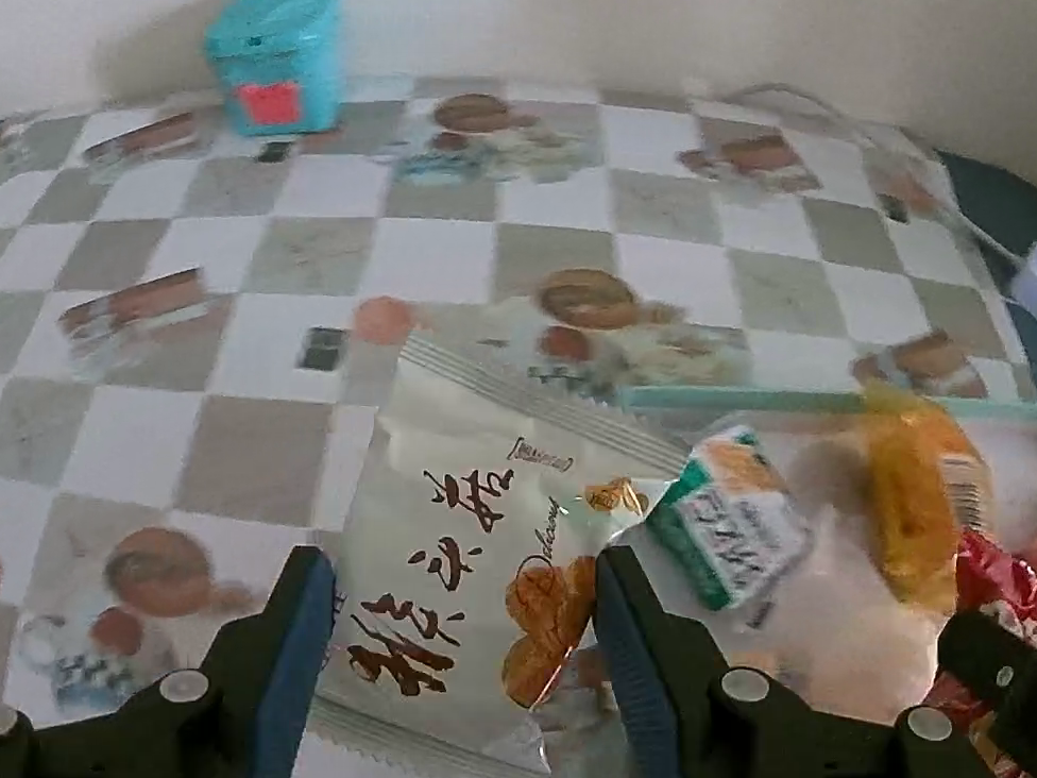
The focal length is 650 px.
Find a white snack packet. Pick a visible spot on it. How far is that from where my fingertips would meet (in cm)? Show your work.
Where the fingertips would meet: pixel (455, 565), depth ≈ 13.1 cm
White snack packet: pixel (491, 492), depth ≈ 12.4 cm
Forward = object depth - fingertip depth = 12.4 - 13.1 = -0.7 cm
Right of the fingertips ≈ 0.7 cm
Down from the fingertips ≈ -1.6 cm
Straight-line distance = √(forward² + right² + down²) = √((-0.7)² + 0.7² + (-1.6)²) = 1.9 cm
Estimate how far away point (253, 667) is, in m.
0.080
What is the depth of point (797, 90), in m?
0.401
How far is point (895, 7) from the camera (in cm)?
33.5
